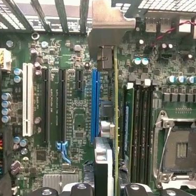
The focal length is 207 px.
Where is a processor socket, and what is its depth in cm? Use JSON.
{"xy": [184, 149], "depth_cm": 27.2}
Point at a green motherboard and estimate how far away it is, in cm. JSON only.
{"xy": [74, 120], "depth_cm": 26.0}
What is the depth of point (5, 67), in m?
0.231
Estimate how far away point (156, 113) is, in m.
0.266
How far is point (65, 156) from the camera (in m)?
0.248
